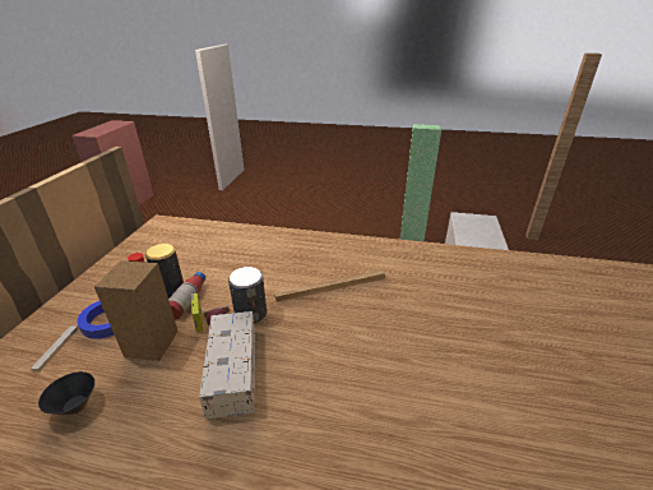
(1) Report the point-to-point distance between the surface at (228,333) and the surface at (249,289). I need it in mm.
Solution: 101
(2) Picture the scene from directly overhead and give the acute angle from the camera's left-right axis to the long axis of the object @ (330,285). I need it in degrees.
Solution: 18
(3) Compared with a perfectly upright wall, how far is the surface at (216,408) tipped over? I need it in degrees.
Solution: 0
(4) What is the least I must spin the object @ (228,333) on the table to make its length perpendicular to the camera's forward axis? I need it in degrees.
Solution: 81
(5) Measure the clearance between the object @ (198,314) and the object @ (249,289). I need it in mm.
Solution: 71
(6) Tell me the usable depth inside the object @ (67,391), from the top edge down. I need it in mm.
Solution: 36
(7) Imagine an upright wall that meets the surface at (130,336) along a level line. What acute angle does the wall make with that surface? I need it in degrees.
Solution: 0
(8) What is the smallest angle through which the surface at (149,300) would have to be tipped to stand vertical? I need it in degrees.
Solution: 0
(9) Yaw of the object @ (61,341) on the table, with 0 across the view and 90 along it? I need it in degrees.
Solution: 84
